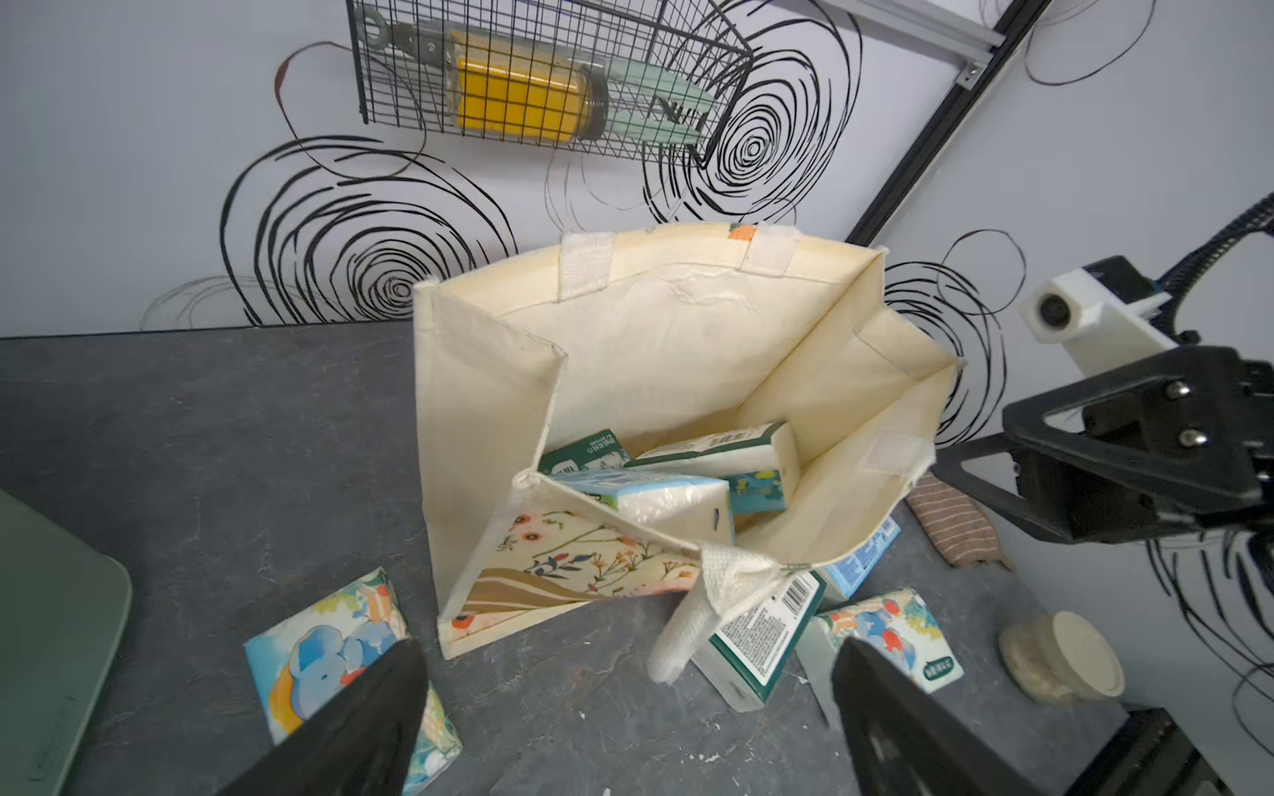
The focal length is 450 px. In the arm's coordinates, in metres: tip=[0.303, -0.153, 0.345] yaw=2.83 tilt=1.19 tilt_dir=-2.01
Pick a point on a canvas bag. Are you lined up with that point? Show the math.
Canvas bag: at (661, 335)
Going straight down, the gripper lands at: (496, 764)
Gap right in the picture ≈ 0.066 m
Gap up in the picture ≈ 0.253 m
Picture right, in the arm's axes = (cos(yaw), sin(yaw)) = (cos(2.83), sin(2.83)) = (-0.952, 0.307)
Picture up, in the arm's axes = (-sin(yaw), cos(yaw)) = (-0.307, -0.952)
Move = gap right × picture right + gap up × picture up = 0.066 × (-0.952, 0.307) + 0.253 × (-0.307, -0.952) = (-0.141, -0.221) m
New position = tip + move = (0.303, -0.153) + (-0.141, -0.221) = (0.162, -0.374) m
Length of the move = √((-0.141)² + (-0.221)²) = 0.262 m
Lined up (within 0.02 m)? 0.262 ≥ 0.02, so no
